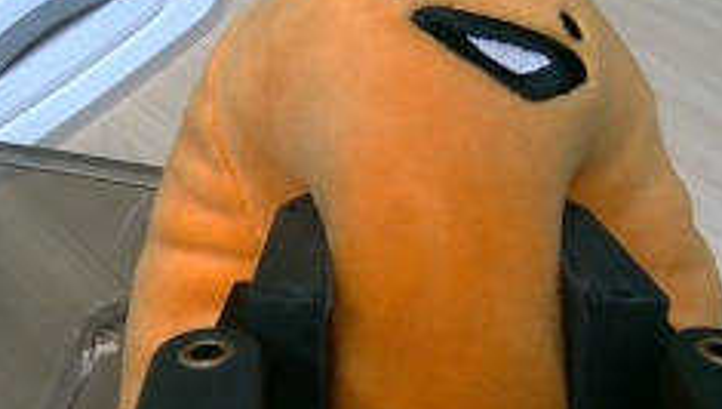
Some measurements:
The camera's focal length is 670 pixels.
Query: Find the distance between the point at column 164, row 259 and the camera.
[A] 6.0 centimetres [B] 12.6 centimetres
Result: [B]
Query: How much farther off is the point at column 204, row 195 than the point at column 317, row 207?
[A] 3.1 centimetres [B] 6.5 centimetres
Result: [A]
Query: Please tell me the depth of the point at column 311, row 213 as seen from the camera.
[A] 4.9 centimetres [B] 9.4 centimetres [C] 1.3 centimetres [D] 2.5 centimetres
Result: [B]
Query: What's the distance between the point at column 317, row 207 and the point at column 204, row 195?
[A] 1.8 centimetres [B] 8.1 centimetres [C] 3.8 centimetres
Result: [C]
Query: how far between the point at column 370, row 407 and the point at column 164, row 259
[A] 10.9 centimetres [B] 3.4 centimetres [C] 6.1 centimetres
Result: [C]
Query: Estimate the camera's range to the point at column 391, row 121.
[A] 8.3 centimetres [B] 15.1 centimetres [C] 50.0 centimetres [D] 27.5 centimetres
Result: [A]
Query: So is the point at column 683, row 312 further from the camera than 9 centimetres, would you say?
[A] No [B] Yes
Result: [B]
